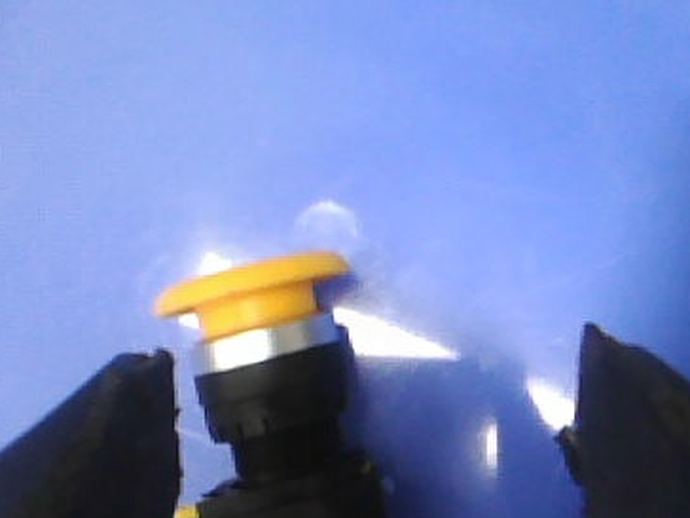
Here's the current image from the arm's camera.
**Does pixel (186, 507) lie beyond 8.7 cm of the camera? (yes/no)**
Yes.

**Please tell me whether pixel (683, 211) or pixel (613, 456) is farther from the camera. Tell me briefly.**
When pixel (683, 211) and pixel (613, 456) are compared by camera distance, the farther is pixel (683, 211).

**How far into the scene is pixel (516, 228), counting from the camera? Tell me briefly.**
In this image, the depth of pixel (516, 228) is roughly 20.5 cm.

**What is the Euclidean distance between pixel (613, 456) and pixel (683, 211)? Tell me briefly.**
The direct distance between pixel (613, 456) and pixel (683, 211) works out to 10.0 cm.

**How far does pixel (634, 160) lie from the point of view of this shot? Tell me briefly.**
The camera sees pixel (634, 160) at a depth of 20.3 cm.

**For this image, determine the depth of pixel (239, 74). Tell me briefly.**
The depth of pixel (239, 74) is 21.6 cm.

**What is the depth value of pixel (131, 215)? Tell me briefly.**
The distance between the lens and pixel (131, 215) is 21.3 cm.

